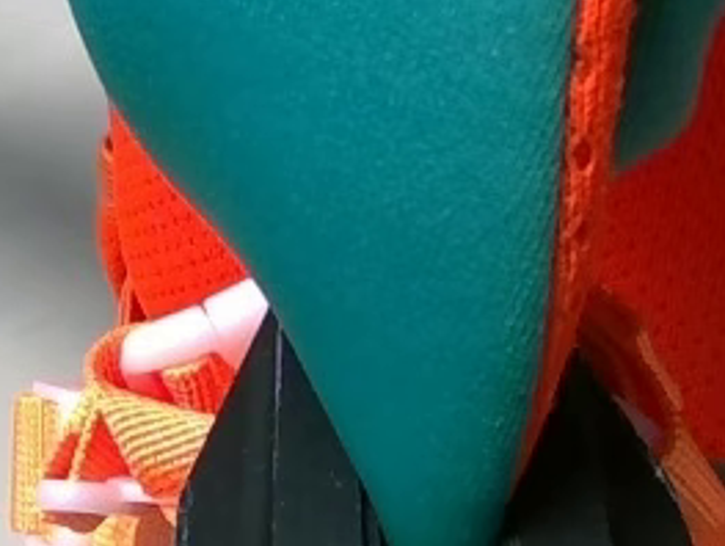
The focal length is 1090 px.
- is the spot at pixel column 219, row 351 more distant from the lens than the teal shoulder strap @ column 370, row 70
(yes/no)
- Yes.
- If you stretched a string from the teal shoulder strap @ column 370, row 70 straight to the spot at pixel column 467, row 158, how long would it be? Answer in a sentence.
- As the crow flies, the teal shoulder strap @ column 370, row 70 to the spot at pixel column 467, row 158 is 0.4 inches.
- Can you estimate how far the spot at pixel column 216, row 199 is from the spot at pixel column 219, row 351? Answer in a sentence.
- Between the spot at pixel column 219, row 351 and the spot at pixel column 216, row 199, the distance is 1.7 inches.
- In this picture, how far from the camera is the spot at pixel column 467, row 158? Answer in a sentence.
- From where the picture was taken, the spot at pixel column 467, row 158 is about 3.0 inches away.
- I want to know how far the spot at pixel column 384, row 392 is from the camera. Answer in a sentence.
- The image puts the spot at pixel column 384, row 392 at a depth of 3.3 inches.
